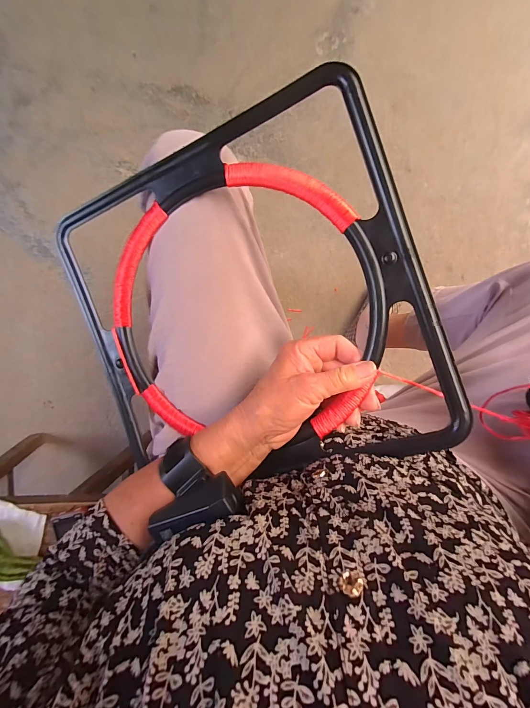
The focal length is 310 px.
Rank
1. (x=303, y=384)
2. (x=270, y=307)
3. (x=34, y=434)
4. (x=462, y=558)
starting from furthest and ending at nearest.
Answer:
(x=34, y=434), (x=270, y=307), (x=303, y=384), (x=462, y=558)

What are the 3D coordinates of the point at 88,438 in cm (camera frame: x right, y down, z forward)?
(-49.7, 23.6, 86.8)

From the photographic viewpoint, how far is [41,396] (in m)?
0.87

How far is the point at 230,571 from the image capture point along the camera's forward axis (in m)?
0.17

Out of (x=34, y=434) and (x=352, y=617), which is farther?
(x=34, y=434)

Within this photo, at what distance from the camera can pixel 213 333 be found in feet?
1.01

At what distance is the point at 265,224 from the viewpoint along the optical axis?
84.3cm

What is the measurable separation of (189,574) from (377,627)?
4.05 inches

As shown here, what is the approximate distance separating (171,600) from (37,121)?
1.18m

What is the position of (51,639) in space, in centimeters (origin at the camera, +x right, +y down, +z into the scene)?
(-14.3, 19.1, 20.6)

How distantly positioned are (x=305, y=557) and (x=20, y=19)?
1.40 m

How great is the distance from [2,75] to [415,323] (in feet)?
4.13

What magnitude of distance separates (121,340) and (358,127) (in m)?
0.30

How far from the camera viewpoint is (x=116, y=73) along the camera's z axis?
842 millimetres

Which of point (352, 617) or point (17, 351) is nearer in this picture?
point (352, 617)

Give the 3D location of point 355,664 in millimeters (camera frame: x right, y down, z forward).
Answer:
(41, 139, 138)

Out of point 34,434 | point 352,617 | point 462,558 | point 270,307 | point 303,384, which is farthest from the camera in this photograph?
point 34,434

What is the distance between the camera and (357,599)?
160mm

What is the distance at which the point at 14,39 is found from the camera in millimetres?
839

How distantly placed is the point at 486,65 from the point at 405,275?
1094 millimetres

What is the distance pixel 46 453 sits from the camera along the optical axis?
855 mm

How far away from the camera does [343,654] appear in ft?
0.46

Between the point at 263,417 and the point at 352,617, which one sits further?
the point at 263,417
